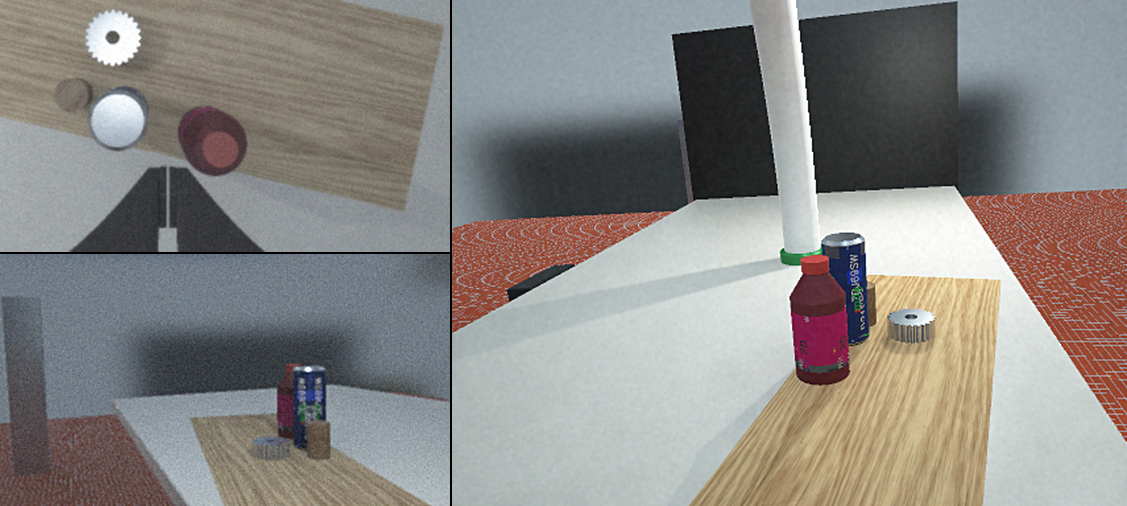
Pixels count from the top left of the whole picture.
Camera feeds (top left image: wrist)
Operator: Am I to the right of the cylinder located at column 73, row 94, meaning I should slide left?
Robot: Yep
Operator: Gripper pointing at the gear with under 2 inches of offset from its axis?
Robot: Nope
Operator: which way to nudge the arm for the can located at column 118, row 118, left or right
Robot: Left
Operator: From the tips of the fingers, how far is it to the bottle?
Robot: Around 11 inches
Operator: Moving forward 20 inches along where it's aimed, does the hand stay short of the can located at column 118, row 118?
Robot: Nope
